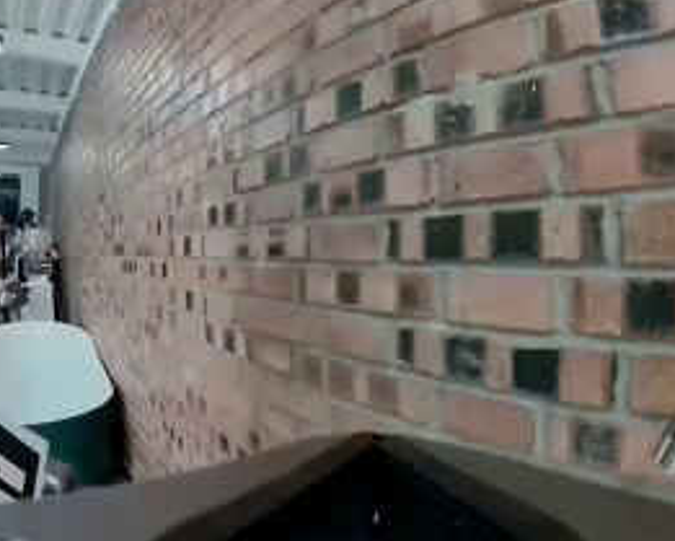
For this image, is the spot at x=42, y=16 less than 1 m away from the camera?
[A] Yes
[B] No
B
How far would I have to move to get from the spot at x=32, y=412 to the spot at x=443, y=159 in a straight line?
[A] 4.04 m
[B] 1.85 m
B
depth of the spot at x=443, y=159
[A] 0.64 m
[B] 0.38 m
B
